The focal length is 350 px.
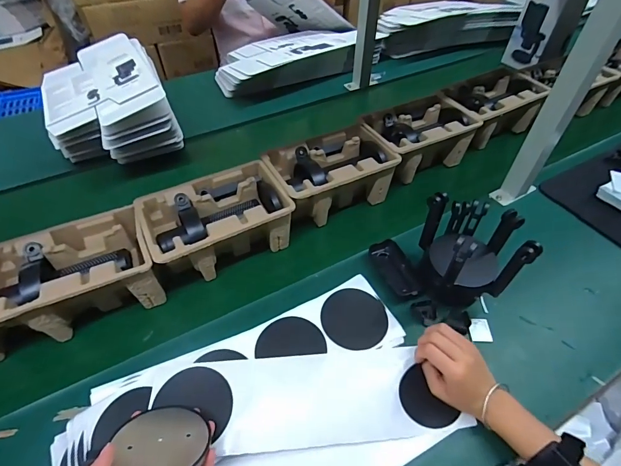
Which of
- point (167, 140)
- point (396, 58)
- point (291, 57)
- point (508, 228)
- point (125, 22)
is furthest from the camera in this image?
point (125, 22)

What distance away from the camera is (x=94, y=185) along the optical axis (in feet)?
2.701

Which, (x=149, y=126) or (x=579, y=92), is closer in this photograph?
(x=579, y=92)

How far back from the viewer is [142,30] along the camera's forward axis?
1.566 meters

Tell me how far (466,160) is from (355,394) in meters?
0.616

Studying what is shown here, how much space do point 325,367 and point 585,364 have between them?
0.375 metres

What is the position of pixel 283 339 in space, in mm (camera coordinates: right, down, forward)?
(-37, 147, 485)

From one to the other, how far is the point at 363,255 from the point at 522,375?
0.288 meters

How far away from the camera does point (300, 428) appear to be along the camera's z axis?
429mm

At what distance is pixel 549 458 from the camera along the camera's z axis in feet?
1.216

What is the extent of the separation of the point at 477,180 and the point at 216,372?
713mm

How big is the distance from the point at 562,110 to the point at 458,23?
78.4cm

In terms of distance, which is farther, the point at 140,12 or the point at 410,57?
the point at 140,12

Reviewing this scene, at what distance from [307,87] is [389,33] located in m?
0.337

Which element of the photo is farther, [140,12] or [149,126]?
[140,12]

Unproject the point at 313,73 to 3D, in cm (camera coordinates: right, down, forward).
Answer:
(1.0, -47.8, 105.9)

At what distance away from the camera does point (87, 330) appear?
547mm

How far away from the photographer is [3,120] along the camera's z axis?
44.29 inches

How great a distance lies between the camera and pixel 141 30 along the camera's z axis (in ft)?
5.125

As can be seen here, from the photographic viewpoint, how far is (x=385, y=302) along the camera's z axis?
0.541 metres

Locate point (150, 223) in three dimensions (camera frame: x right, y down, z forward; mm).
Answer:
(-264, -15, 583)

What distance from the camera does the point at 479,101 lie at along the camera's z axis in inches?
31.90

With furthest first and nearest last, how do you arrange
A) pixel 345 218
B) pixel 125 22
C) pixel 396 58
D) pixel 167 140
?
pixel 125 22 > pixel 396 58 > pixel 167 140 > pixel 345 218
